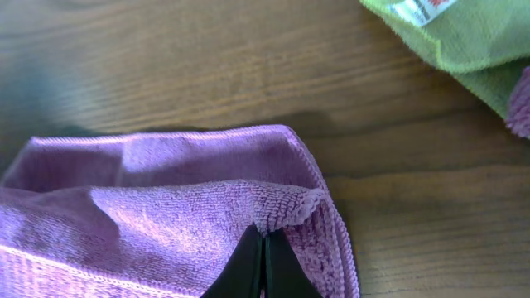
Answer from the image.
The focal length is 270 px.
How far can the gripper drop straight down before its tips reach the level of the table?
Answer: 2.7in.
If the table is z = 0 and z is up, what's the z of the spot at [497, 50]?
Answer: 0.6in.
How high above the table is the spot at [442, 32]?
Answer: 0.7in.
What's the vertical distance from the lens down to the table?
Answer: 6.5in.
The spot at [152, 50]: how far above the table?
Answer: 0.0in.
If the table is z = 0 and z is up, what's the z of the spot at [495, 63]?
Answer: 0.6in.
